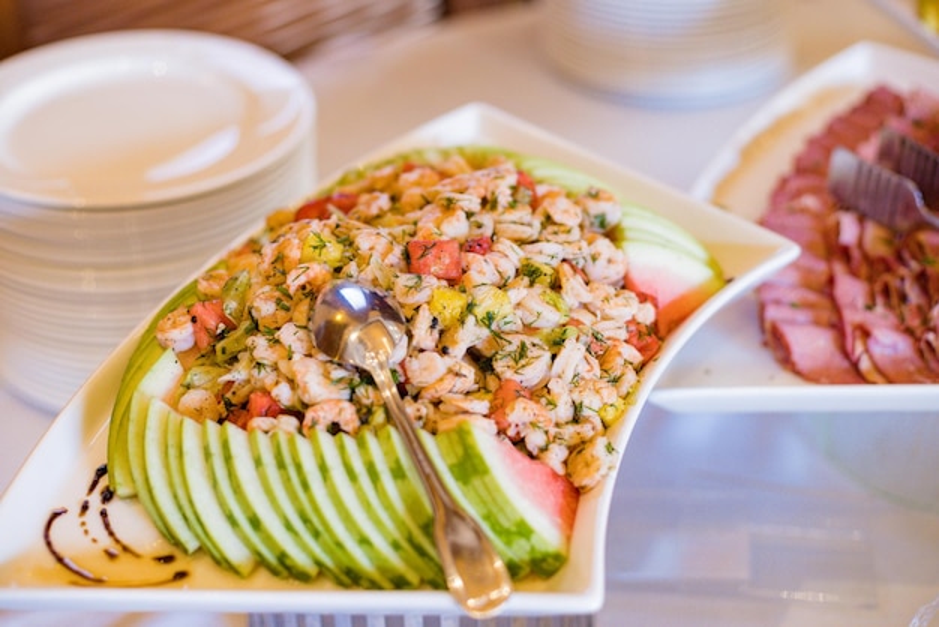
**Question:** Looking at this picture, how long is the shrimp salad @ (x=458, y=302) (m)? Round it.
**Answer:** 0.28

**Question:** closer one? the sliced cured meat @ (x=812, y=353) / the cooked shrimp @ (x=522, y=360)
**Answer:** cooked shrimp

